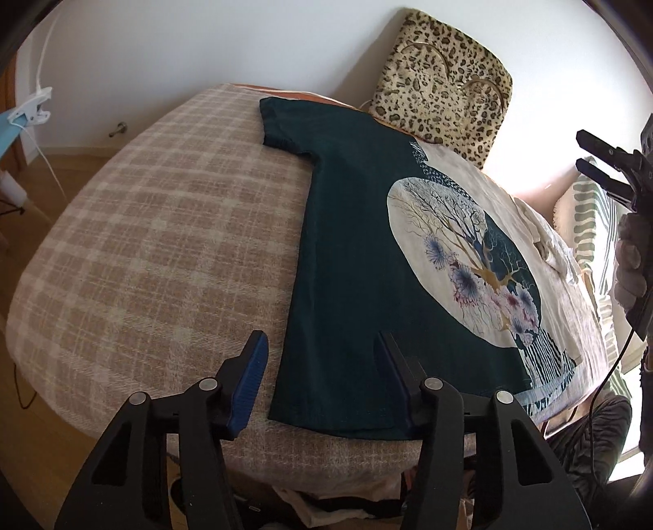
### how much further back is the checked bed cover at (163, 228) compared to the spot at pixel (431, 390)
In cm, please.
9.6cm

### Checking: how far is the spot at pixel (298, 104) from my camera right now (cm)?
37.1cm

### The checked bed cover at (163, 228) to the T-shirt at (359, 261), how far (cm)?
15.9cm

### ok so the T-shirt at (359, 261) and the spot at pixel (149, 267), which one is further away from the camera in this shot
the T-shirt at (359, 261)

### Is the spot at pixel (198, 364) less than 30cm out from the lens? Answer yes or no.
yes

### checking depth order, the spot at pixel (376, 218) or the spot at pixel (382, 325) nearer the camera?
the spot at pixel (382, 325)

